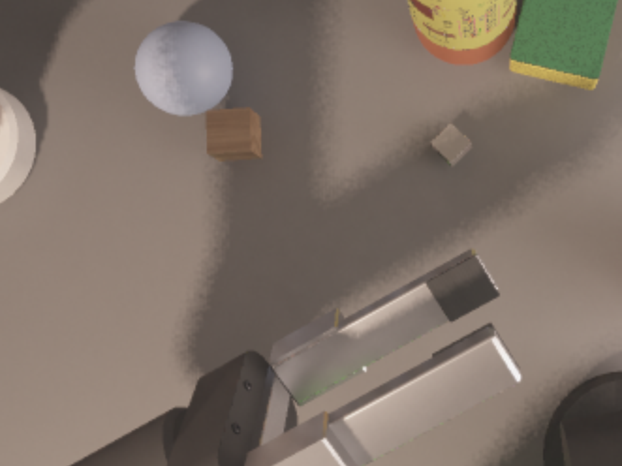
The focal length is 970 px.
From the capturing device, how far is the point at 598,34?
0.65 metres

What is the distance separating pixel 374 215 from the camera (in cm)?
70.6

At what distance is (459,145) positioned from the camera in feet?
2.22

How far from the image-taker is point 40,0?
2.532 feet

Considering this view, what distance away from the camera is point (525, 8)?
663 mm

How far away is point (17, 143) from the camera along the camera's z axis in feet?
2.40

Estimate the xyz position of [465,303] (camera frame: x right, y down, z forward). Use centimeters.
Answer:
(7.0, 3.2, 43.3)

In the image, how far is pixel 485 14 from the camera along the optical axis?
599mm

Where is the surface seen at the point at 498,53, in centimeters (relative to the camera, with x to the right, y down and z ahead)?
(13.8, -13.3, 70.0)

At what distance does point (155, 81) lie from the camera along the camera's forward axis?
68.3 cm

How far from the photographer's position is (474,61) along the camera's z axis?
0.69 meters
